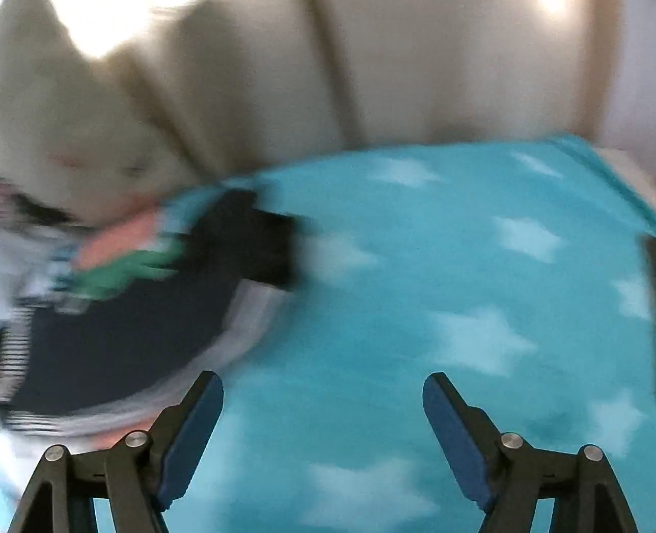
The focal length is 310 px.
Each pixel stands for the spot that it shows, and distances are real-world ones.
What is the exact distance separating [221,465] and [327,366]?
0.291 ft

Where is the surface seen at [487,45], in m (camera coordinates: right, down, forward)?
(0.172, -0.244, 0.244)

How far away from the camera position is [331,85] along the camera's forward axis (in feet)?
0.93

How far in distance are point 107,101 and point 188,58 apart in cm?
9.0

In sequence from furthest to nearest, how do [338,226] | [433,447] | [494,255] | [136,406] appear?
[338,226], [494,255], [136,406], [433,447]

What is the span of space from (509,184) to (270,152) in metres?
0.26

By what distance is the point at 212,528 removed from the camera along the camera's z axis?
123 millimetres

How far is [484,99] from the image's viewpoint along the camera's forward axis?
30.0cm

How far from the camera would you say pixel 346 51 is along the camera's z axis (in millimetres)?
254

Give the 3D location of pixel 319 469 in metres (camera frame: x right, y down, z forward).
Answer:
(-0.004, 0.106, 0.139)

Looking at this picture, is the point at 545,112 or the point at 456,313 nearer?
the point at 456,313

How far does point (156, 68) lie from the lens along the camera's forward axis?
0.782 ft

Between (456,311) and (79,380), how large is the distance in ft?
0.96

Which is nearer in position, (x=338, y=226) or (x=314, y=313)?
(x=314, y=313)

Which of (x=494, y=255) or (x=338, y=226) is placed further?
(x=338, y=226)

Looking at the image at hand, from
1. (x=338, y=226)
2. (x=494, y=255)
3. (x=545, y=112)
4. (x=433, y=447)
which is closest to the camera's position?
(x=433, y=447)

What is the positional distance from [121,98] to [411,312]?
0.32 meters

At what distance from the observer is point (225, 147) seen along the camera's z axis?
328mm

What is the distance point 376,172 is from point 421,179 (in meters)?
0.04

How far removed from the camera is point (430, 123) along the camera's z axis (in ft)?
1.08

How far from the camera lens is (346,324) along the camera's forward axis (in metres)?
0.19

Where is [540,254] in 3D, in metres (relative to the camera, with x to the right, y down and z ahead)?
(0.160, -0.012, 0.197)

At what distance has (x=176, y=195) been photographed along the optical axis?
1.148 feet
